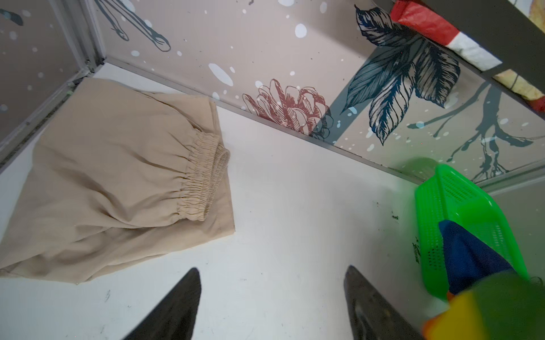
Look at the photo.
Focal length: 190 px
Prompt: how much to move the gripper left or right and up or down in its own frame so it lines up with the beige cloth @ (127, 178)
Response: The gripper should go 20.7cm left and 5.4cm down.

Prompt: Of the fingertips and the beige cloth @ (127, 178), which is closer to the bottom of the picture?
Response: The fingertips are closer to the bottom edge than the beige cloth @ (127, 178).

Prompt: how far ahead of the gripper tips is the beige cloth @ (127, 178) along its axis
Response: Roughly 18.4cm ahead of the tips.

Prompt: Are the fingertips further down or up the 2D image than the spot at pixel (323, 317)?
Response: The fingertips are further up in the 2D image.

